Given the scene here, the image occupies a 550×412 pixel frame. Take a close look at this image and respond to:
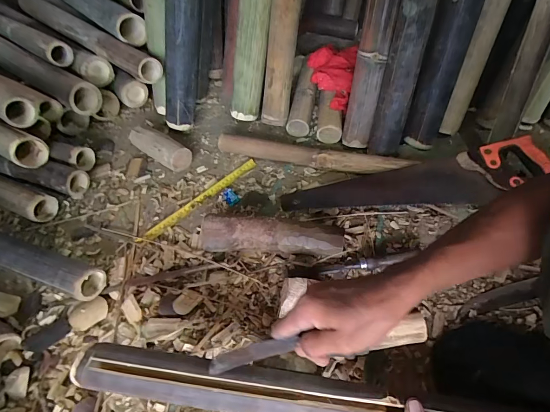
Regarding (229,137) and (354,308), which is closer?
(354,308)

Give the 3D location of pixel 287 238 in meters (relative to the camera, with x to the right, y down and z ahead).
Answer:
(0.023, 0.056, 0.579)

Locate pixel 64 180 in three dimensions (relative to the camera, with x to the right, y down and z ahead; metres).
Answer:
(-0.424, -0.052, 0.732)

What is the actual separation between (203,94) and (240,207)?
1.261 feet

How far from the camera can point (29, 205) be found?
2.294ft

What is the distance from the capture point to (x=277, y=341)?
356 millimetres

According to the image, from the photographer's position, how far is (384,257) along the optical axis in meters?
0.573

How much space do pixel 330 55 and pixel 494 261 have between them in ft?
2.142

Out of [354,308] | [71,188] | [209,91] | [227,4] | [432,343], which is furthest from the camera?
[209,91]

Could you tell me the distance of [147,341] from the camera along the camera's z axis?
55.0 cm

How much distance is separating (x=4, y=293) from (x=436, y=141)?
902 millimetres

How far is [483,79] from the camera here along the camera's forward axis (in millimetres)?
682

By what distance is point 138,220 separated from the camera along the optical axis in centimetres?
72.3

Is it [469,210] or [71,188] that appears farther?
[71,188]

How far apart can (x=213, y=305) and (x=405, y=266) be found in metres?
0.345

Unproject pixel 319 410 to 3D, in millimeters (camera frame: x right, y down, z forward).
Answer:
(53, 241, 397)

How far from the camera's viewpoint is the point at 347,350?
1.032 ft

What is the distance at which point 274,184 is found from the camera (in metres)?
0.728

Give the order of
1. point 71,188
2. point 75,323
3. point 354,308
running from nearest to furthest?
point 354,308, point 75,323, point 71,188

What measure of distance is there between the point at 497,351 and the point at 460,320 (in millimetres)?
72

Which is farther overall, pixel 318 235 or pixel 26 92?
pixel 26 92

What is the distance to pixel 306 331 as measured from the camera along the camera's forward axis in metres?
0.339

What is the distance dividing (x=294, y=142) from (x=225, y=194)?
0.212 meters
